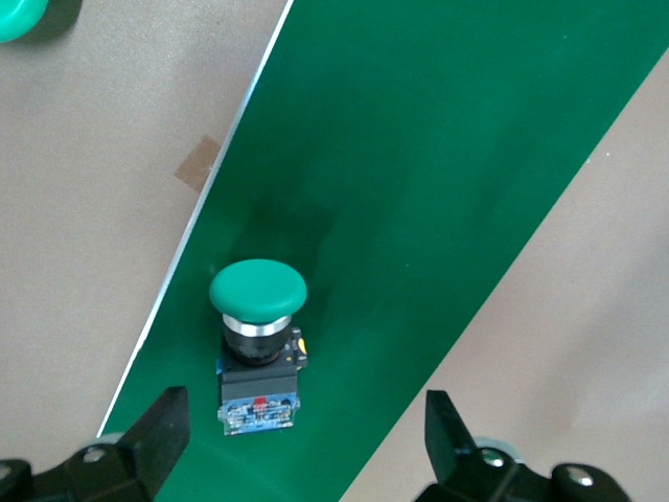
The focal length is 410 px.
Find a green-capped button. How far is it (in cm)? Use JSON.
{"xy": [258, 292], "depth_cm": 14.3}
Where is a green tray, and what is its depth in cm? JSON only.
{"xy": [412, 135], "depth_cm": 16.7}
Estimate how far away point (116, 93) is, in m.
0.20
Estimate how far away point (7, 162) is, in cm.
20.3
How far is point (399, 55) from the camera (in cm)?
15.3
